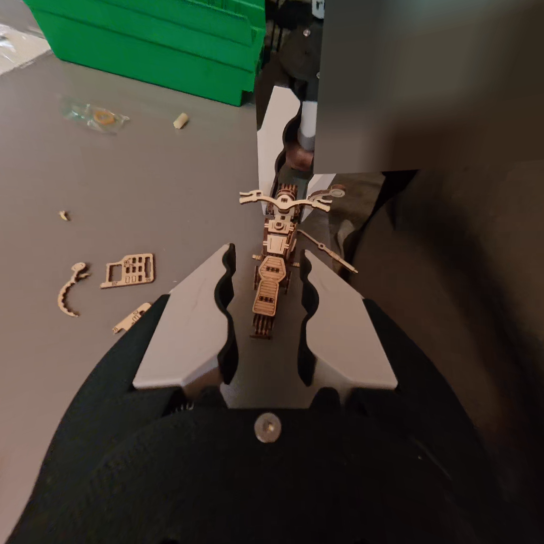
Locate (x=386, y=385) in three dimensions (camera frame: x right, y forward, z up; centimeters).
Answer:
(3.1, 6.3, -3.1)

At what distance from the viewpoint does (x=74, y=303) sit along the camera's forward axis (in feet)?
0.555

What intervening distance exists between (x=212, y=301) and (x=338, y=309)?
0.160 feet

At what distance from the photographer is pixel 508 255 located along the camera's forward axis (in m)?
0.139

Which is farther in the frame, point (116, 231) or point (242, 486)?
point (116, 231)

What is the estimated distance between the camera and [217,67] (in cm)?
31.8

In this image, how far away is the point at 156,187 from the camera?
0.799ft

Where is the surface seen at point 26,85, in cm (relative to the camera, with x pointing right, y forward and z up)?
(-30.5, 28.4, 23.2)

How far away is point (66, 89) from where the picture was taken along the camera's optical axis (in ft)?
0.969

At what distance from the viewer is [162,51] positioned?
0.307 metres

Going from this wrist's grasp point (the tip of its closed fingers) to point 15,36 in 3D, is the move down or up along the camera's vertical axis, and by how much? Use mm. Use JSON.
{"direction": "up", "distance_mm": 325}

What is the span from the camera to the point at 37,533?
0.040 meters

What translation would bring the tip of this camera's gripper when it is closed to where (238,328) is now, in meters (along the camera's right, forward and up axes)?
(-0.027, 0.032, -0.060)

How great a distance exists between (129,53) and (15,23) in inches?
8.60

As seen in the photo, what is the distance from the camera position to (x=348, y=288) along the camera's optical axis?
0.098 meters

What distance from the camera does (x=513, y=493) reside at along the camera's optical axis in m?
0.132

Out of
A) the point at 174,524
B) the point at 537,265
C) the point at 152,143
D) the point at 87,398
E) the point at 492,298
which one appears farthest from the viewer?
the point at 152,143

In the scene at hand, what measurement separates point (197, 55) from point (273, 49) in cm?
203.9

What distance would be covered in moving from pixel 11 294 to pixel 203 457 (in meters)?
0.211

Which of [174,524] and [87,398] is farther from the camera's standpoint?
[87,398]

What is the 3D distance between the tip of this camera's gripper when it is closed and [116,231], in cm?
15.3

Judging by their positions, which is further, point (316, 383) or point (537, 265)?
point (537, 265)

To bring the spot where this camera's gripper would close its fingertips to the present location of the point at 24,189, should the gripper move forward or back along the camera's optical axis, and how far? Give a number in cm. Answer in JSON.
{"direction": "forward", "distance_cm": 5.6}

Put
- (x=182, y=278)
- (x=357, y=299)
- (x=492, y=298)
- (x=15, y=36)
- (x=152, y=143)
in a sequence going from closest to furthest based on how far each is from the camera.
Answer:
(x=357, y=299) → (x=492, y=298) → (x=182, y=278) → (x=152, y=143) → (x=15, y=36)

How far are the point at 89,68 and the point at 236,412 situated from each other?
499 mm

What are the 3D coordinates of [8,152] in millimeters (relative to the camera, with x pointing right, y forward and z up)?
(-261, 226, 119)

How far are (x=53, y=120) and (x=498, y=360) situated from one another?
1.538 ft
